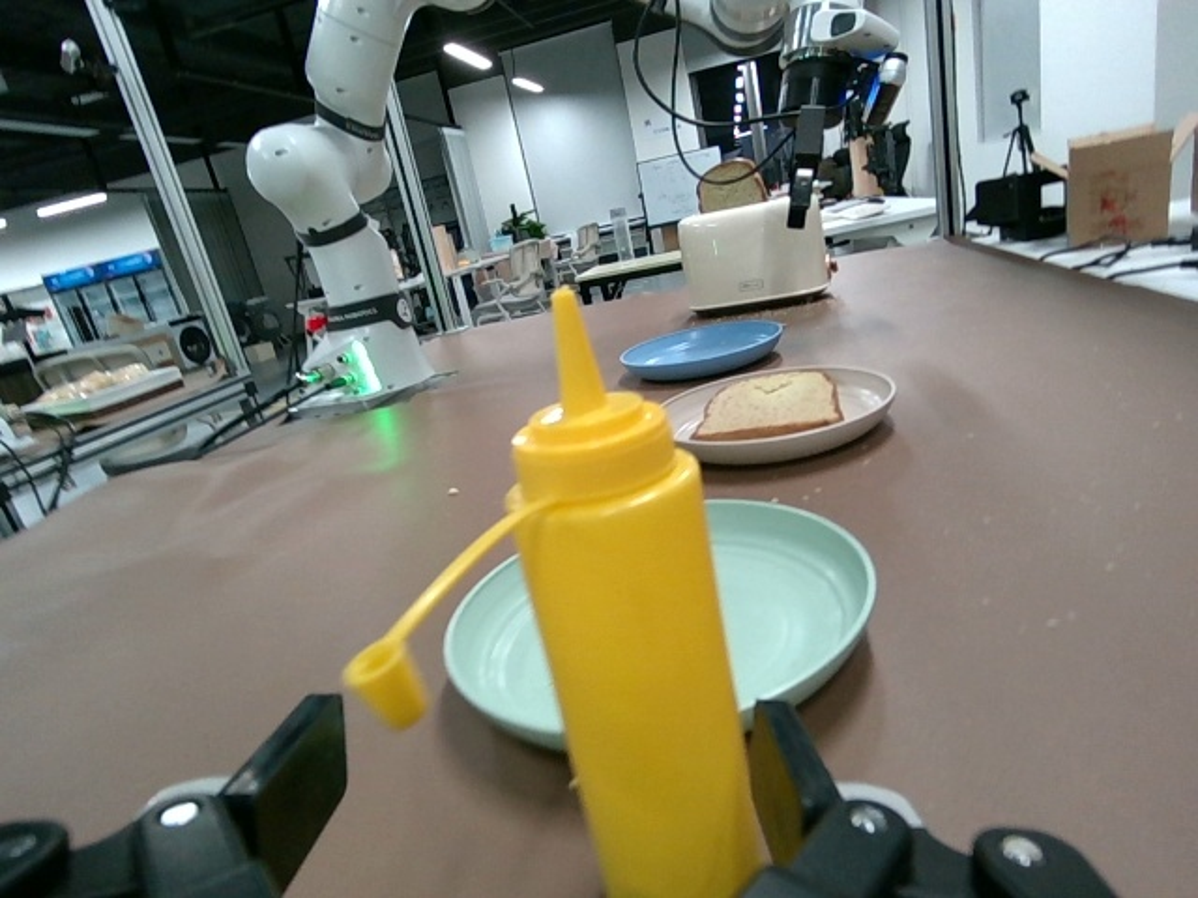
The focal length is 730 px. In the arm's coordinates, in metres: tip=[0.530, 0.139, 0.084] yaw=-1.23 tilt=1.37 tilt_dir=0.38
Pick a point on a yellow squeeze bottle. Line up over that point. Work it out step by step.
Yellow squeeze bottle: at (613, 547)
Where the gripper would land: (556, 715)
Offset right in the picture ≈ 0.021 m
Offset up in the picture ≈ 0.004 m
Picture right, in the arm's axes = (cos(yaw), sin(yaw)) = (cos(-1.23), sin(-1.23)) = (0.334, -0.942)
Picture up, in the arm's axes = (-sin(yaw), cos(yaw)) = (0.942, 0.334)
Move = offset right × picture right + offset up × picture up = 0.021 × (0.334, -0.942) + 0.004 × (0.942, 0.334) = (0.011, -0.018) m
Target = tip + move = (0.530, 0.139) + (0.011, -0.018) = (0.541, 0.121) m
Length of the move = √(0.011² + (-0.018)²) = 0.021 m
Lined up before moving (within 0.02 m)? 0.021 ≥ 0.02, so no
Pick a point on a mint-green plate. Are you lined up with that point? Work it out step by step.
Mint-green plate: at (792, 571)
Where the gripper would land: (556, 715)
Offset right in the picture ≈ 0.091 m
Offset up in the picture ≈ 0.188 m
Picture right, in the arm's axes = (cos(yaw), sin(yaw)) = (cos(-1.23), sin(-1.23)) = (0.334, -0.942)
Picture up, in the arm's axes = (-sin(yaw), cos(yaw)) = (0.942, 0.334)
Move = offset right × picture right + offset up × picture up = 0.091 × (0.334, -0.942) + 0.188 × (0.942, 0.334) = (0.207, -0.023) m
Target = tip + move = (0.530, 0.139) + (0.207, -0.023) = (0.737, 0.116) m
Length of the move = √(0.207² + (-0.023)²) = 0.208 m
Lined up (within 0.02 m)? 0.208 ≥ 0.02, so no
